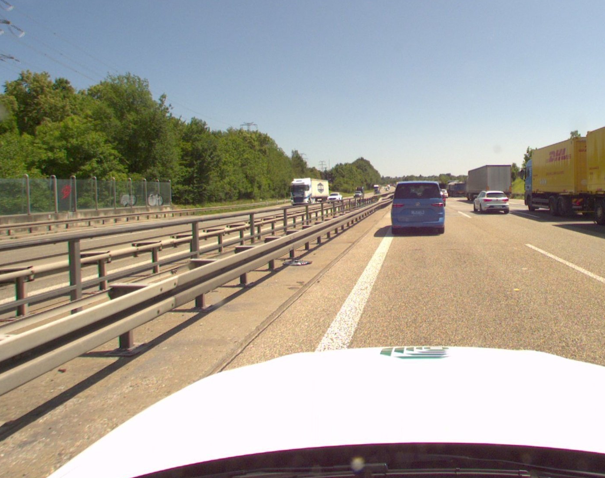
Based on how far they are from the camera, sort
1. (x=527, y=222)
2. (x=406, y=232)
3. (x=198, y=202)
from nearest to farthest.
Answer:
(x=406, y=232) < (x=527, y=222) < (x=198, y=202)

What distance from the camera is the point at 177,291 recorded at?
4.72 m

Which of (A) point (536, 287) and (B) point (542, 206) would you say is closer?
(A) point (536, 287)

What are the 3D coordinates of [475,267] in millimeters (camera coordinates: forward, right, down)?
(7717, 3333, 583)

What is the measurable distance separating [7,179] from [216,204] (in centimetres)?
3057

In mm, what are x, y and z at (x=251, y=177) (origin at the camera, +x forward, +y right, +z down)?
(81523, -8566, -11272)

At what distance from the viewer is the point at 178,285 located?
15.0ft

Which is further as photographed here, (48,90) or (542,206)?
(48,90)

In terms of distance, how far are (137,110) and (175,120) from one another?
12247 mm

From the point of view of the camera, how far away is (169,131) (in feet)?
159

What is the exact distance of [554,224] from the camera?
626 inches

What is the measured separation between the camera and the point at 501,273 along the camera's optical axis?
7056mm

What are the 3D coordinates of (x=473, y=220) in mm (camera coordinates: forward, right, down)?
(19202, 8276, -799)

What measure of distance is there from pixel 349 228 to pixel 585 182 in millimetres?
11526

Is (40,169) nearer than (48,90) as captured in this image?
Yes

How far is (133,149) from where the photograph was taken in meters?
47.0

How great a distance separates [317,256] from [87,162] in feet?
117

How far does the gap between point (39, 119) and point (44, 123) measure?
1.83m

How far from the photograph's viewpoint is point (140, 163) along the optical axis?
154 ft

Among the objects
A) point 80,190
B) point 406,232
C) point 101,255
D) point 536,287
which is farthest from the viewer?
point 80,190

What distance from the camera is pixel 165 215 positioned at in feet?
150

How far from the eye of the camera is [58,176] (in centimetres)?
3998

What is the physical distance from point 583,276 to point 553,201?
56.5ft
